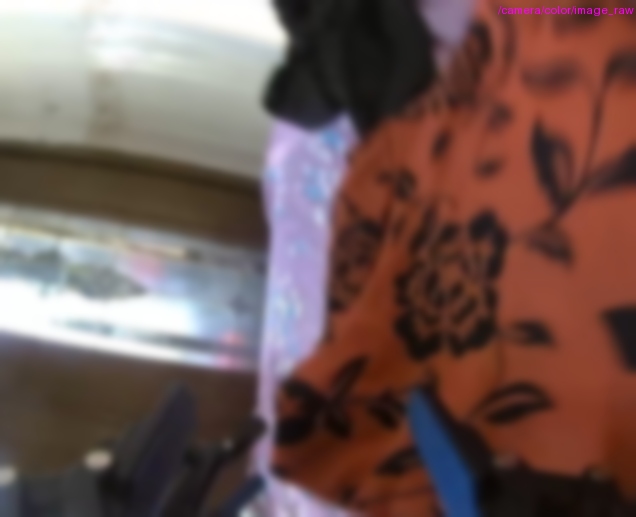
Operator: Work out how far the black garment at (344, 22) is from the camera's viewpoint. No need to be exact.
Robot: Depth: 35 cm.
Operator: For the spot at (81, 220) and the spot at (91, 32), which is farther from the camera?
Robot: Farther: the spot at (81, 220)
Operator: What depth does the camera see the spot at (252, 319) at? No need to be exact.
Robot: The camera is 99 cm from the spot at (252, 319).
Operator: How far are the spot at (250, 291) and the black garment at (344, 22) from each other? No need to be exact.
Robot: About 80 cm, straight-line.
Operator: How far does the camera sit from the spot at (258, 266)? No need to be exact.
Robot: 106 cm from the camera.
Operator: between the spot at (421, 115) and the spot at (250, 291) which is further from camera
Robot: The spot at (250, 291) is the farther one.
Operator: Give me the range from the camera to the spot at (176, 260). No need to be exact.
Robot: I'd estimate 96 cm.
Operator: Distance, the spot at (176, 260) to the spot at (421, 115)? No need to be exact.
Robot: That's roughly 87 cm.
